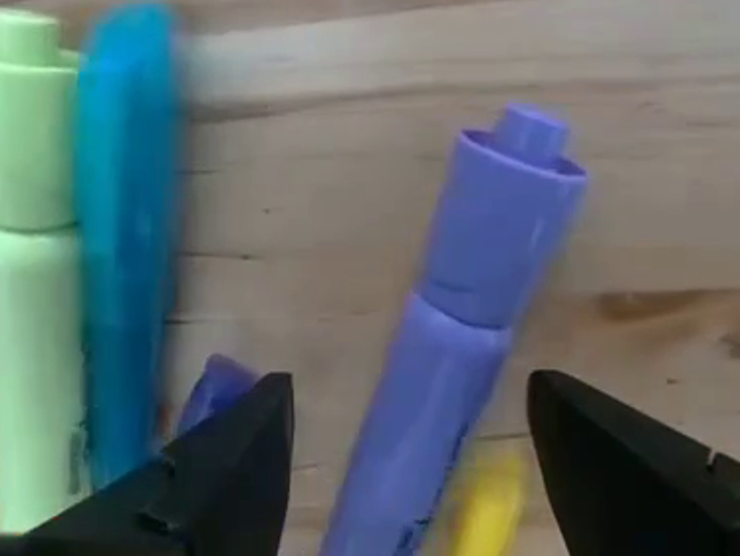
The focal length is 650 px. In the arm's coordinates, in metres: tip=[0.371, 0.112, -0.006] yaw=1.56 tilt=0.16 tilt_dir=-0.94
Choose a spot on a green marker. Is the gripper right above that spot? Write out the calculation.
Green marker: at (12, 70)
Spot straight below the gripper: (420, 398)
Gap right in the image ≈ -0.056 m
Gap up in the image ≈ 0.053 m
Image right, in the arm's axes = (cos(yaw), sin(yaw)) = (cos(1.56), sin(1.56)) = (0.011, 1.000)
Image up, in the arm's axes = (-sin(yaw), cos(yaw)) = (-1.000, 0.011)
Move = gap right × image right + gap up × image up = -0.056 × (0.011, 1.000) + 0.053 × (-1.000, 0.011) = (-0.054, -0.055) m
New position = tip + move = (0.371, 0.112) + (-0.054, -0.055) = (0.317, 0.057) m
Length of the move = √((-0.054)² + (-0.055)²) = 0.077 m
Lined up (within 0.02 m)? 0.077 ≥ 0.02, so no
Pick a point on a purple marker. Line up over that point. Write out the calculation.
Purple marker: at (514, 189)
Spot straight below the gripper: (420, 398)
Gap right in the image ≈ 0.011 m
Gap up in the image ≈ 0.039 m
Image right, in the arm's axes = (cos(yaw), sin(yaw)) = (cos(1.56), sin(1.56)) = (0.011, 1.000)
Image up, in the arm's axes = (-sin(yaw), cos(yaw)) = (-1.000, 0.011)
Move = gap right × image right + gap up × image up = 0.011 × (0.011, 1.000) + 0.039 × (-1.000, 0.011) = (-0.039, 0.011) m
New position = tip + move = (0.371, 0.112) + (-0.039, 0.011) = (0.332, 0.123) m
Length of the move = √((-0.039)² + 0.011²) = 0.041 m
Lined up to begin with (within 0.02 m)? 0.041 ≥ 0.02, so no
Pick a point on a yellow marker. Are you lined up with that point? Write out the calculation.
Yellow marker: at (496, 487)
Spot straight below the gripper: (420, 398)
Gap right in the image ≈ 0.015 m
Gap up in the image ≈ -0.020 m
Image right, in the arm's axes = (cos(yaw), sin(yaw)) = (cos(1.56), sin(1.56)) = (0.011, 1.000)
Image up, in the arm's axes = (-sin(yaw), cos(yaw)) = (-1.000, 0.011)
Move = gap right × image right + gap up × image up = 0.015 × (0.011, 1.000) + (-0.020) × (-1.000, 0.011) = (0.020, 0.015) m
New position = tip + move = (0.371, 0.112) + (0.020, 0.015) = (0.391, 0.127) m
Length of the move = √(0.020² + 0.015²) = 0.025 m
Lined up (within 0.02 m)? 0.025 ≥ 0.02, so no
